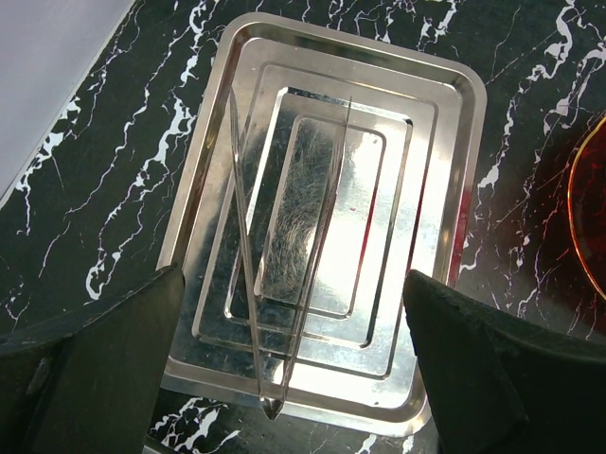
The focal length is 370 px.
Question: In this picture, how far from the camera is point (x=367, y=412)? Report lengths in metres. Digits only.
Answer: 0.315

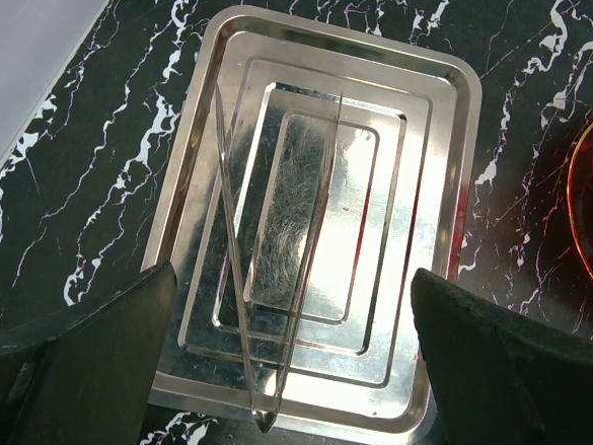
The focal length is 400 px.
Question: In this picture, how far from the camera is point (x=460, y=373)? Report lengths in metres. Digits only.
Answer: 0.103

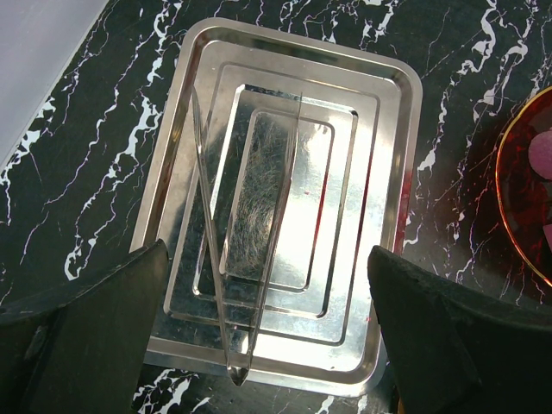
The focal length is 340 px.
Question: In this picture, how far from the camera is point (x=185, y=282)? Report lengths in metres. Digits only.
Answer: 0.323

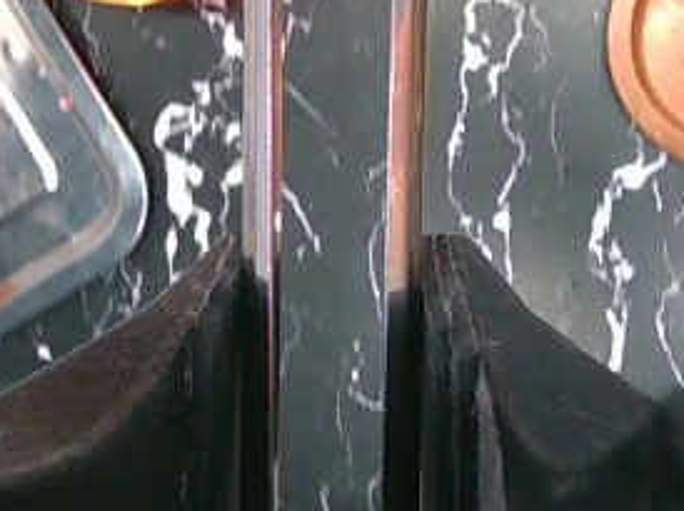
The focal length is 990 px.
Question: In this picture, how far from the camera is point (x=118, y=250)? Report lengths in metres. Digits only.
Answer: 0.441

